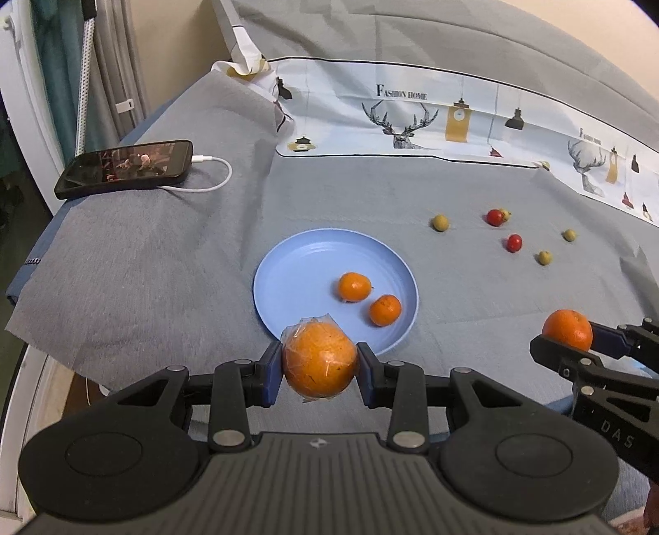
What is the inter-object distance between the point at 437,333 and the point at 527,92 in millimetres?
689

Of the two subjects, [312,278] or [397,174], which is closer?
[312,278]

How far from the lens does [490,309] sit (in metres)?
0.386

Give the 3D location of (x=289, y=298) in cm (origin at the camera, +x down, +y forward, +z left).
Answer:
(2.9, 37.0, 4.0)

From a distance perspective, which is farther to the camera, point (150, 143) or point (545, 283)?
point (545, 283)

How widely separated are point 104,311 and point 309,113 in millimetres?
622

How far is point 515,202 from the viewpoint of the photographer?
54.7 cm

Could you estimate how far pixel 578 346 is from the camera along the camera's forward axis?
135 millimetres

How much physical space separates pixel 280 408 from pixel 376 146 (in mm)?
580

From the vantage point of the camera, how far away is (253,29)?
512 mm

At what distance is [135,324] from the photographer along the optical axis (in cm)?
20.3

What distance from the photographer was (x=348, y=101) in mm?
633

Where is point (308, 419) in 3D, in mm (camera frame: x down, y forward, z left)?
(147, 286, 14)

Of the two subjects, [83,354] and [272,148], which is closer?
[83,354]

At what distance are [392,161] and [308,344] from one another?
0.564 m

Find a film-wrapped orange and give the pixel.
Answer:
[319,360]

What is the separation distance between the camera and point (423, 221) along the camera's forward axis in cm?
49.7

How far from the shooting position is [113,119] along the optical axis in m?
0.637

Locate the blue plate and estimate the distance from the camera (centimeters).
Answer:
(289, 263), 40.0 centimeters
